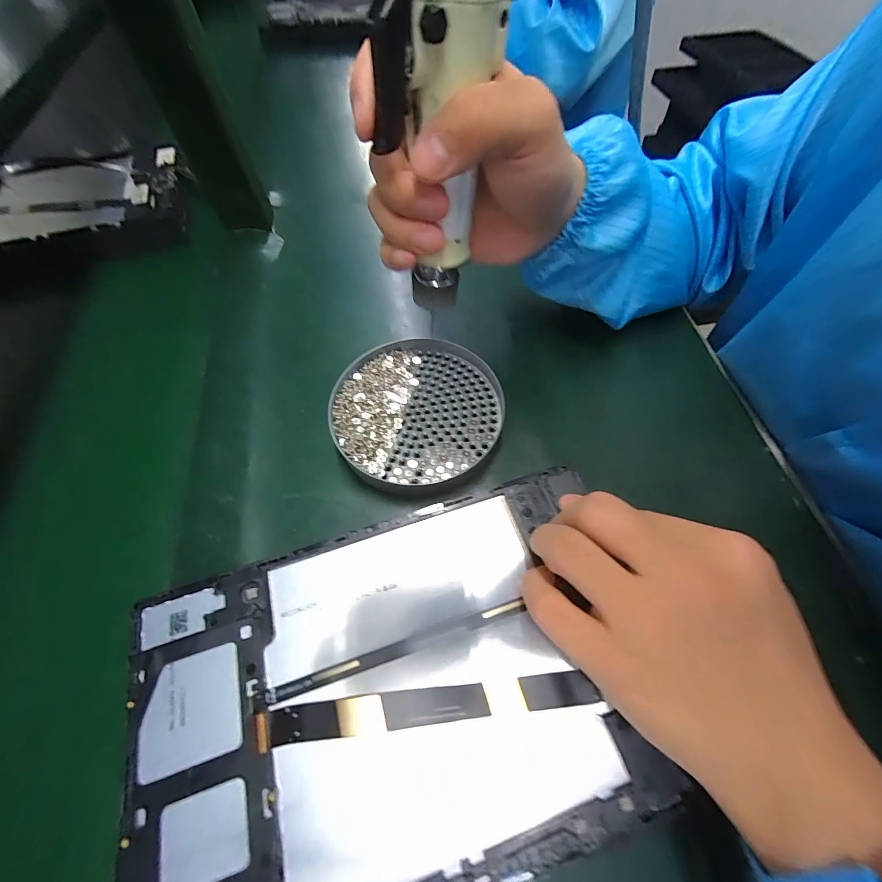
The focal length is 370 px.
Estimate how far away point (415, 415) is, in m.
0.25
